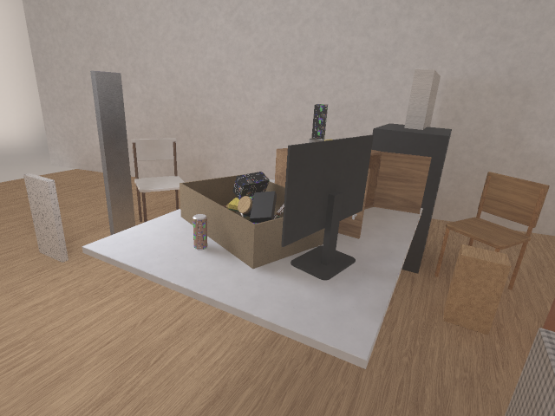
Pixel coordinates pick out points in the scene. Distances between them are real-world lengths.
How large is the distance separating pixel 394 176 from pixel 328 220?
2.727 ft

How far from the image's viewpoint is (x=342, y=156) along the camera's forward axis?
1.15 metres

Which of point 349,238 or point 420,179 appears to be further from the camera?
point 420,179

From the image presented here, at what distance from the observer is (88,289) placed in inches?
90.70

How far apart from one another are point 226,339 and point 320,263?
993 mm

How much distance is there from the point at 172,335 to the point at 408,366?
1.33 m

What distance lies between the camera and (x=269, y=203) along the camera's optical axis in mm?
1321

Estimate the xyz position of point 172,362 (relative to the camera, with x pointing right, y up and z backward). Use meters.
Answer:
(-0.551, -0.810, -1.738)

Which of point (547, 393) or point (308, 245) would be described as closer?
point (547, 393)

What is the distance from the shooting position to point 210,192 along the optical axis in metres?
1.67

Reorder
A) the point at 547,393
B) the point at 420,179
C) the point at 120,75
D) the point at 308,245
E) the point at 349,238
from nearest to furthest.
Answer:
the point at 547,393
the point at 308,245
the point at 349,238
the point at 420,179
the point at 120,75

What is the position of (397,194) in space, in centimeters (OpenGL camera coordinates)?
(66.8, 7.5, -184.9)

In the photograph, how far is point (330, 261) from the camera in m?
1.24

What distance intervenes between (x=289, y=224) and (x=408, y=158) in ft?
3.46

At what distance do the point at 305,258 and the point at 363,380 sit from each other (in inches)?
34.67

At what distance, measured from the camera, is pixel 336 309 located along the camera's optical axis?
3.255 ft

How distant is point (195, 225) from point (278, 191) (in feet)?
1.65

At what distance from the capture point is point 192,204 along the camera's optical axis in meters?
1.48

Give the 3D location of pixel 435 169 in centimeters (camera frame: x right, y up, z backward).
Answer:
(117.8, 28.7, -247.4)

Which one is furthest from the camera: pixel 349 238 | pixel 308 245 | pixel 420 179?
pixel 420 179

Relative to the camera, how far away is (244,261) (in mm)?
1221

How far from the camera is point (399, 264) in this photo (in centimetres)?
127.9
